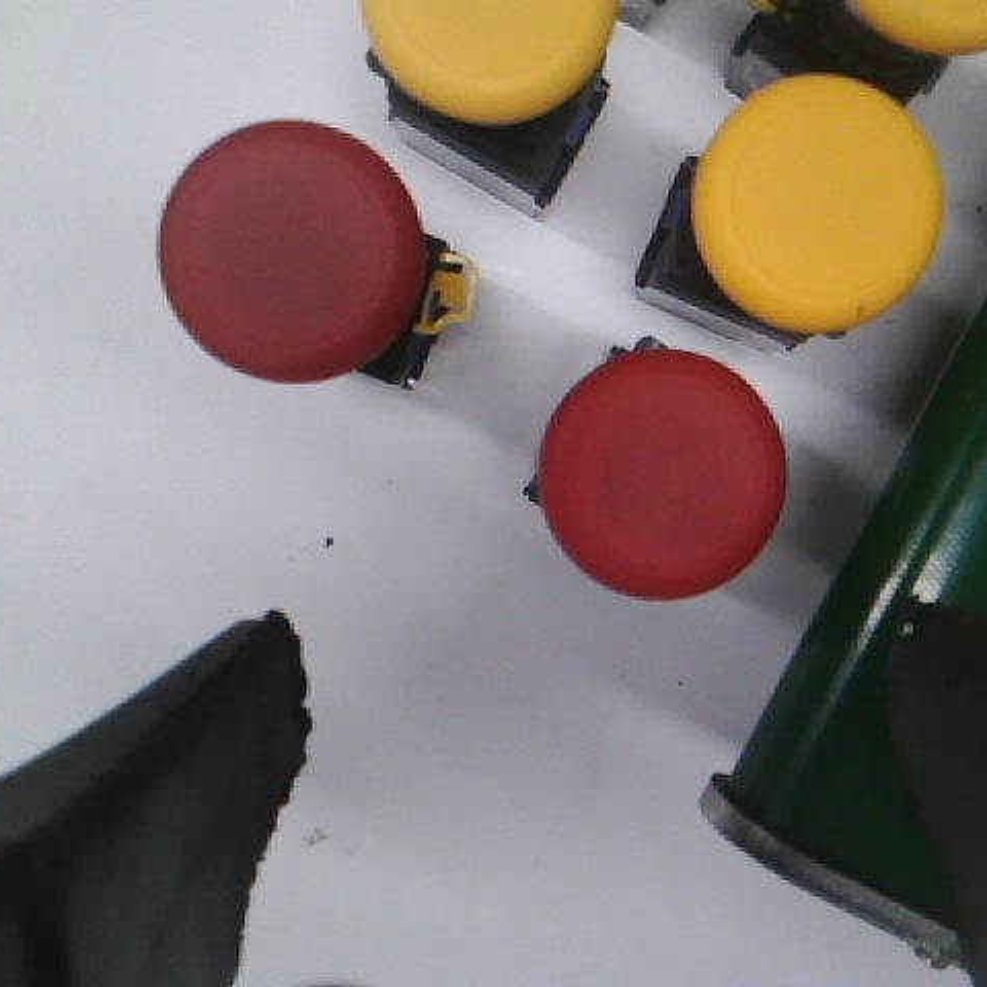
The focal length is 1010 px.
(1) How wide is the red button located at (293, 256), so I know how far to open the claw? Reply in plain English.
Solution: I'd estimate 3.7 cm.
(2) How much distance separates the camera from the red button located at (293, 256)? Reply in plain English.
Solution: It's 14.7 cm away.
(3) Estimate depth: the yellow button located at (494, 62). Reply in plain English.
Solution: 14.8 cm.
